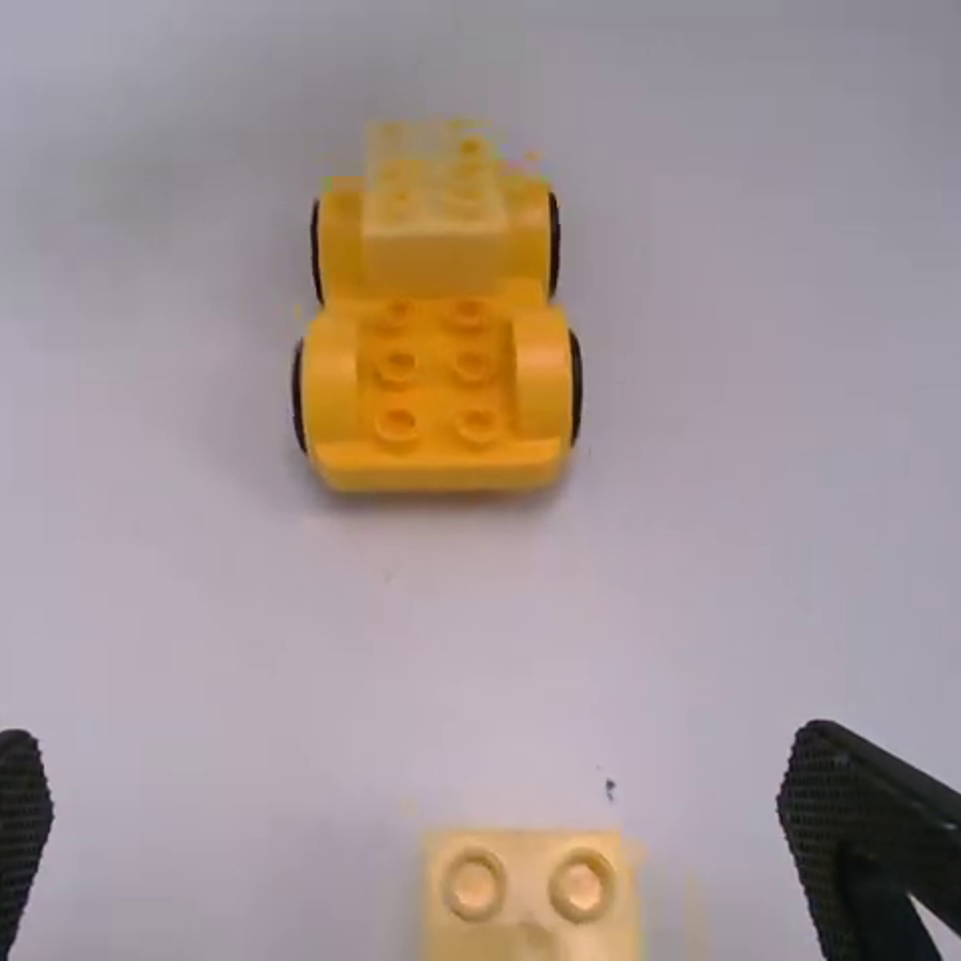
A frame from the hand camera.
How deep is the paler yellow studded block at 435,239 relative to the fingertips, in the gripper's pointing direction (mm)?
~107 mm
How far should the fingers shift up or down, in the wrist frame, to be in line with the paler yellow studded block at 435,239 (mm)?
46 mm up
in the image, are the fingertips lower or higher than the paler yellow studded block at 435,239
lower
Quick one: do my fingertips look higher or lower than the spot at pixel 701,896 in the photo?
higher
